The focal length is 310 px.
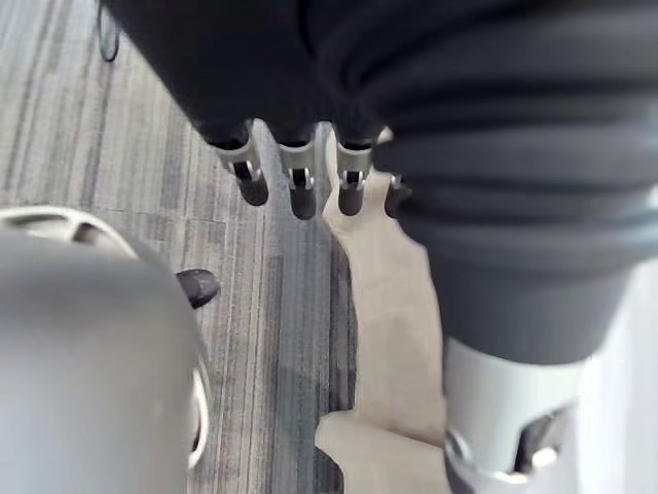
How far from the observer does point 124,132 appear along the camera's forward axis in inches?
21.63

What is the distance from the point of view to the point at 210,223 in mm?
574

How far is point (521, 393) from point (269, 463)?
2.040ft

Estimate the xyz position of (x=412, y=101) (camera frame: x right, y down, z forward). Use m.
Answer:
(0.012, -0.024, 0.048)

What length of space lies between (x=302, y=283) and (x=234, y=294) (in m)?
0.130

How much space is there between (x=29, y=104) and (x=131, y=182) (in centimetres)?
19.8

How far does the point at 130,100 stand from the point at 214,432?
0.605 metres

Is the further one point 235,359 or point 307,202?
point 235,359

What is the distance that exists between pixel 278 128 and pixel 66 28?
75.0cm

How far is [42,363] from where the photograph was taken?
0.410 ft

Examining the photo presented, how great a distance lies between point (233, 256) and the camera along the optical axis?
1.900ft

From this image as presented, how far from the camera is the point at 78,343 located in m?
0.110

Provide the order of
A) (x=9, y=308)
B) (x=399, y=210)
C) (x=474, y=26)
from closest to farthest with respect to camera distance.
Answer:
1. (x=474, y=26)
2. (x=399, y=210)
3. (x=9, y=308)

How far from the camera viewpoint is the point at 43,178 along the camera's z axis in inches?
19.72

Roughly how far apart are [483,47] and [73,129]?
70.1 cm

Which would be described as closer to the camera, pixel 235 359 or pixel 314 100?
pixel 314 100

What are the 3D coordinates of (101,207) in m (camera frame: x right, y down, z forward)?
(-0.397, -0.083, 0.521)

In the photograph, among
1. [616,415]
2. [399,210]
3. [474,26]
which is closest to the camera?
[474,26]

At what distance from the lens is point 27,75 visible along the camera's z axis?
1.666 ft

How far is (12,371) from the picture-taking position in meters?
0.126

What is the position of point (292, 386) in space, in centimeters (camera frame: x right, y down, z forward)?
(-8.5, 24.4, 58.3)

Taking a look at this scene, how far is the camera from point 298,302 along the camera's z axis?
61.1 centimetres

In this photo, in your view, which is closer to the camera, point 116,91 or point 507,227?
point 507,227
